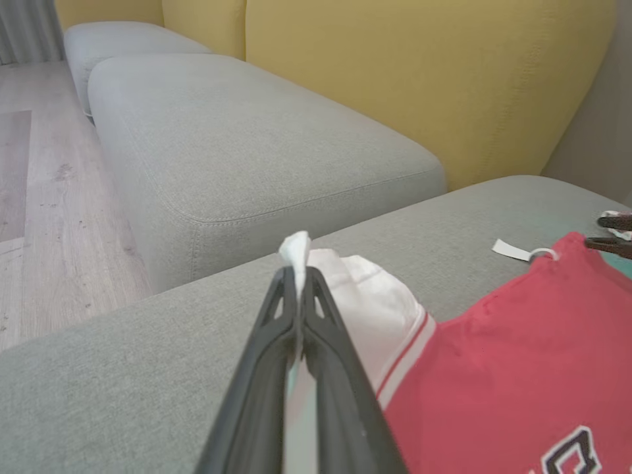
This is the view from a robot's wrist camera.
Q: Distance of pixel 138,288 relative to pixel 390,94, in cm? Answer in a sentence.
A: The distance of pixel 390,94 from pixel 138,288 is about 75.4 cm.
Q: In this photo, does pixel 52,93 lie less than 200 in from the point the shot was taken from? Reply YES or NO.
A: YES
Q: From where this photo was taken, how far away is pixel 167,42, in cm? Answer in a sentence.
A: Pixel 167,42 lies at roughly 137.0 cm from the camera.
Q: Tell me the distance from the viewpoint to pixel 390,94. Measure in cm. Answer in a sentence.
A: The camera is separated from pixel 390,94 by 78.5 cm.
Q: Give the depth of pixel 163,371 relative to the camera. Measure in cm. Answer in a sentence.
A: Pixel 163,371 has a depth from the camera of 19.7 cm.
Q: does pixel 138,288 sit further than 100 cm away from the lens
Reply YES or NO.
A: NO
